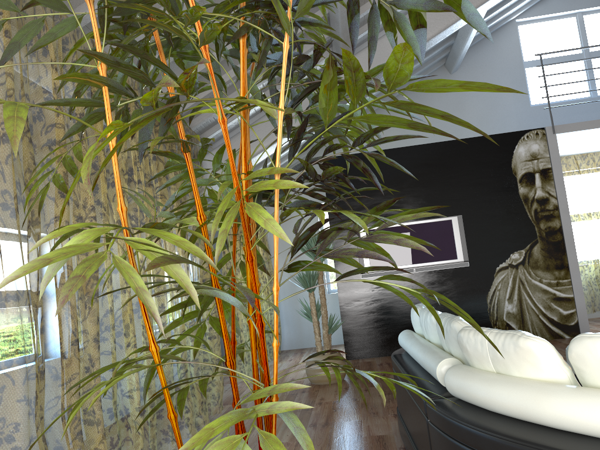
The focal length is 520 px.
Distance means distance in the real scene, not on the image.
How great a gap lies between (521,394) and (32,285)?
43.6 feet

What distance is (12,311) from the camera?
6.15m

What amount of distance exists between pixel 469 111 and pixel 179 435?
8.18 meters

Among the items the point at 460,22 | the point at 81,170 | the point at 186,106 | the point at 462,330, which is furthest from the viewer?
the point at 460,22

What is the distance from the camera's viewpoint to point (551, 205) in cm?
643

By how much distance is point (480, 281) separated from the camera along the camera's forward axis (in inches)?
253

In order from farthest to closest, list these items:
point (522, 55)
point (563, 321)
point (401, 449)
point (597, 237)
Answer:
point (597, 237), point (522, 55), point (563, 321), point (401, 449)

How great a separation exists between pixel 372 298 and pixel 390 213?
1101 millimetres

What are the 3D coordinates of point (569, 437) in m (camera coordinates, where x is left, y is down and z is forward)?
(-0.73, 0.58, 1.41)

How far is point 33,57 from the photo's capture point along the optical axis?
20.8ft

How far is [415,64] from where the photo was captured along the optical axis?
7.52m

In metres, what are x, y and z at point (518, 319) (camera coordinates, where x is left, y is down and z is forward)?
(-2.67, 1.15, 6.33)

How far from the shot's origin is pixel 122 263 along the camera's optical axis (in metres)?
0.76

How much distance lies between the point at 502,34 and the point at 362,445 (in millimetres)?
7424

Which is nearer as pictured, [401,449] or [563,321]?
[401,449]

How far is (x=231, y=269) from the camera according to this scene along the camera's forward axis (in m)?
1.42

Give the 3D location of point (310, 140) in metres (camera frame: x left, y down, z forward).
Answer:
(-0.02, -0.18, 1.10)

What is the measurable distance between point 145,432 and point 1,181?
356cm

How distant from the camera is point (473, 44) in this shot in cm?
835

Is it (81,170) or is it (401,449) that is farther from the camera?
(401,449)

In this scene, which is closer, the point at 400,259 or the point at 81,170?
the point at 81,170

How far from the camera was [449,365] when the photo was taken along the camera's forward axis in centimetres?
213

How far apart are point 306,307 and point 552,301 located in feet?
10.3
